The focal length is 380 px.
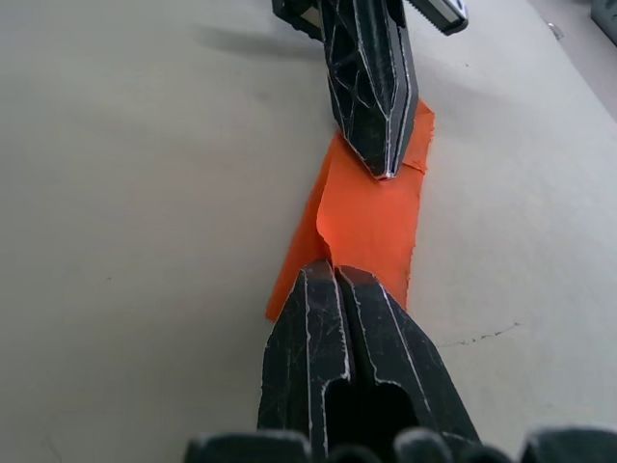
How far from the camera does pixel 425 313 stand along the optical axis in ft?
0.40

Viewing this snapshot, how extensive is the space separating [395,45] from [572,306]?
12.5 cm

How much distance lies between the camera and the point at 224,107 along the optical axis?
0.13m

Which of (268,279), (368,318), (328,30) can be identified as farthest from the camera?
(328,30)

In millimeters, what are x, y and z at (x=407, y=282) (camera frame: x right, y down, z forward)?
(31, 17, 122)

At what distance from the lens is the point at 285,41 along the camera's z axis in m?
0.16

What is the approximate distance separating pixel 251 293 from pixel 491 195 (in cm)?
12.3

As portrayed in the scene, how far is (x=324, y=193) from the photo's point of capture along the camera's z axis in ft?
0.41

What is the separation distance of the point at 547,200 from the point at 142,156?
0.19 metres

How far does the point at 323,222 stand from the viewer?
11.7 cm

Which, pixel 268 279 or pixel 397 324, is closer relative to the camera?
pixel 397 324

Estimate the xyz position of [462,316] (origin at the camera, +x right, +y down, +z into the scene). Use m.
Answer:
(0.050, 0.029, 0.125)

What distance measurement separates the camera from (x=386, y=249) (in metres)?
0.12

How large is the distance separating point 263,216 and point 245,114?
0.132 feet

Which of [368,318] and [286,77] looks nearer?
[368,318]

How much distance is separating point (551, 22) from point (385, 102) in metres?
0.39

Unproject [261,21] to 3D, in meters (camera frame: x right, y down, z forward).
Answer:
(-0.021, -0.090, 0.163)

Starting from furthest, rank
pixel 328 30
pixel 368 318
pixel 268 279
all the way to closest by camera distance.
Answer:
pixel 328 30 > pixel 268 279 > pixel 368 318

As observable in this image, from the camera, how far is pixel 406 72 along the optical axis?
0.14 meters

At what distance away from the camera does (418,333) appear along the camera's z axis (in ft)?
0.23

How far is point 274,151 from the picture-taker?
0.417 feet

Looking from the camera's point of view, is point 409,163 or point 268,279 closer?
point 268,279
